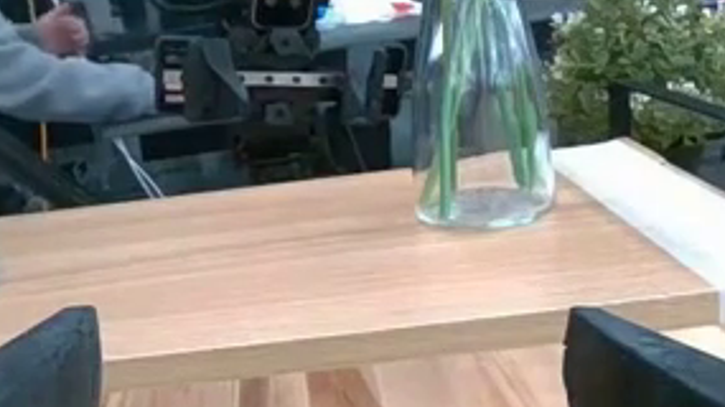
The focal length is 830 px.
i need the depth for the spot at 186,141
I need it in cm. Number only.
118.3
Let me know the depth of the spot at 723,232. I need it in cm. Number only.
30.8
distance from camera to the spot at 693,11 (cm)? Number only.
64.4
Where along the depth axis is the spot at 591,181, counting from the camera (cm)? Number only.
38.3
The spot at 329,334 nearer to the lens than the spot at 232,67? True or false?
true
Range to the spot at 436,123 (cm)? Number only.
33.9
